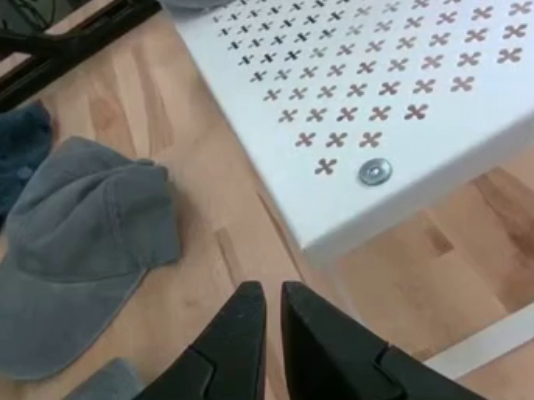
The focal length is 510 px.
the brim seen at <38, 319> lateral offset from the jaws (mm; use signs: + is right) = -157
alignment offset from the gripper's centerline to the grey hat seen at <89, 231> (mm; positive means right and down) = [-118, 83]
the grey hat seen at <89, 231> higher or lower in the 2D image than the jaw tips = higher
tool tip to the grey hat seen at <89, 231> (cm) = 29
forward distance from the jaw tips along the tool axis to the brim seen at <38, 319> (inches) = 9
